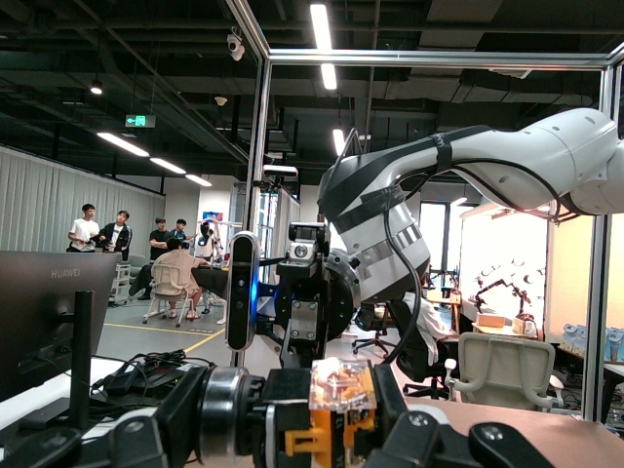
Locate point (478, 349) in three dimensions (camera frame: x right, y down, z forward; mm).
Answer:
(882, 602, 2032)

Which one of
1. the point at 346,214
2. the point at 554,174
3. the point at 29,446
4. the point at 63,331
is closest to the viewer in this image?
the point at 29,446

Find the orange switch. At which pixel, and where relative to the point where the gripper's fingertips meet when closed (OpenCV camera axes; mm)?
(341,402), offset (19, -7, -37)

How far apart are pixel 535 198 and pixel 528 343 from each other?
1.84 meters

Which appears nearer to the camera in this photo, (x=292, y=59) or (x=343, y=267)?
(x=343, y=267)

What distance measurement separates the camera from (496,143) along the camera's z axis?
462 mm

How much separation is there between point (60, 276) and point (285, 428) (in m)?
0.98

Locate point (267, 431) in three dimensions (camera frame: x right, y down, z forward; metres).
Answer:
(-0.016, 0.064, 0.125)

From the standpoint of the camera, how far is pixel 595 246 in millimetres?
1260

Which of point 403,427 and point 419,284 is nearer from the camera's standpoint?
point 403,427

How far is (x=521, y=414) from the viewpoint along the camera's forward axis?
1.23 meters

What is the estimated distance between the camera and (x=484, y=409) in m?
1.25

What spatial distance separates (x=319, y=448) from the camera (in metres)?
0.13

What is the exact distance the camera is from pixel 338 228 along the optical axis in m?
0.42

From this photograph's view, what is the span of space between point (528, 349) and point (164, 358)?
70.76 inches

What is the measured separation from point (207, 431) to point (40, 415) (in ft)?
3.45

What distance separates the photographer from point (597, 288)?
49.03 inches

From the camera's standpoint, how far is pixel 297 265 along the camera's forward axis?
0.34 meters
